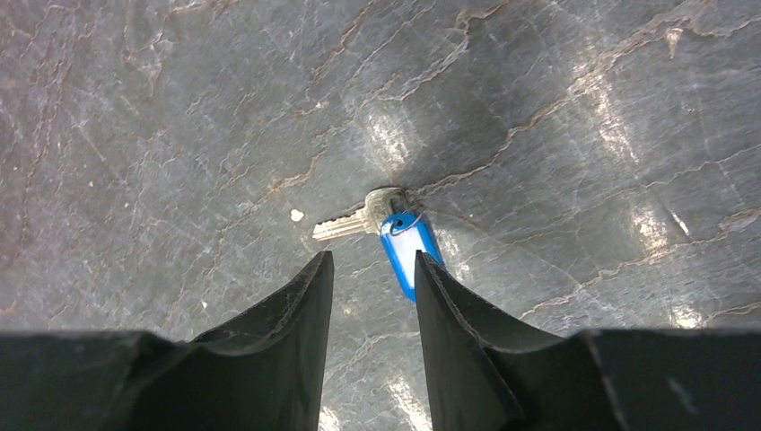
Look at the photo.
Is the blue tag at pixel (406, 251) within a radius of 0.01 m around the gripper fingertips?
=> No
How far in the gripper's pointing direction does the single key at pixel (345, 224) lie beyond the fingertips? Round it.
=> Approx. 0.03 m
